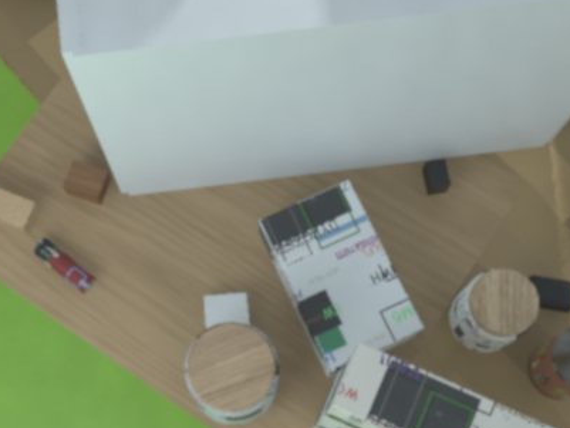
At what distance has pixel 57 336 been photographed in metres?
1.999

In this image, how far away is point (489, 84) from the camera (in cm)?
104.6

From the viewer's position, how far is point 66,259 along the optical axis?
3.975 feet

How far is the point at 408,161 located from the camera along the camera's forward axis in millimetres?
1263

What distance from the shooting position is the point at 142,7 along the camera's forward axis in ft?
2.823

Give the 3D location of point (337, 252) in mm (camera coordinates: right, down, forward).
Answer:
(52, 38, 1179)

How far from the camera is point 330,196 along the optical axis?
1.192 metres

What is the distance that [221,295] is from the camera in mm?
1207

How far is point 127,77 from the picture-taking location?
907 mm

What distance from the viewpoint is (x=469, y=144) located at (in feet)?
4.031
